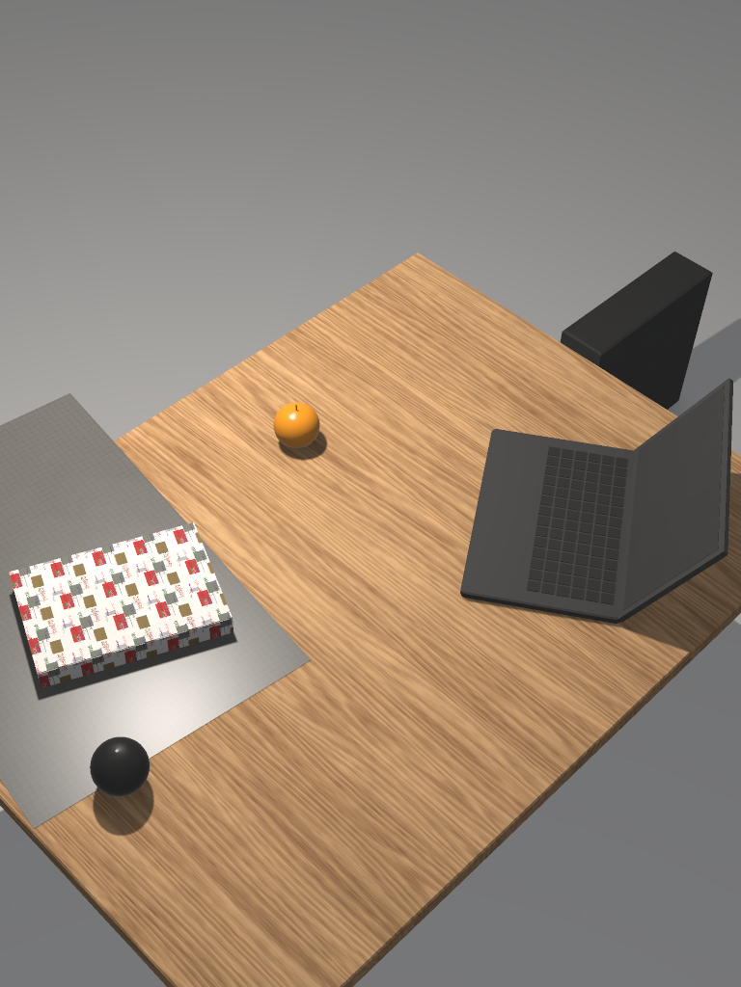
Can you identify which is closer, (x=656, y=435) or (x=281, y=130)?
(x=656, y=435)

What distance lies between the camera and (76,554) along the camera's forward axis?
179.1 cm

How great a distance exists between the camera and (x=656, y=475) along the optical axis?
187.6 centimetres

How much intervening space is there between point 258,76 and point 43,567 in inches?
110.69

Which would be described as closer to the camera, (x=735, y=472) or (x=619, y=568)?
(x=619, y=568)

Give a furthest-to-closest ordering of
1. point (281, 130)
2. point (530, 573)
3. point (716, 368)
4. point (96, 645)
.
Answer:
point (281, 130), point (716, 368), point (530, 573), point (96, 645)

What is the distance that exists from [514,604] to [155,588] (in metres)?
0.456

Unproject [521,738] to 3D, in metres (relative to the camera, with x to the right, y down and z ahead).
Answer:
(0.179, 0.292, 1.661)

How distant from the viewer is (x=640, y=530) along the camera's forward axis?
6.029 ft

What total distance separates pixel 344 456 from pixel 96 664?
477mm

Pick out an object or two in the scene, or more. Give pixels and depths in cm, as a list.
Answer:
- book [120, 603]: 174.0 cm

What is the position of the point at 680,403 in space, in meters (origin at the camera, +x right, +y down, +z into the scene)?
(0.738, -0.215, 3.326)

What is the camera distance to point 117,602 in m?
1.740

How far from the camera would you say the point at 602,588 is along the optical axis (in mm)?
1801

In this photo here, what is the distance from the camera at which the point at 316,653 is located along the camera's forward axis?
1.735m

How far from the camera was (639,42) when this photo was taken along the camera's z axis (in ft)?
14.539

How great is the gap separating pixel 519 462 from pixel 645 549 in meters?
0.241

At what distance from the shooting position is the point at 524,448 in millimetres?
1968
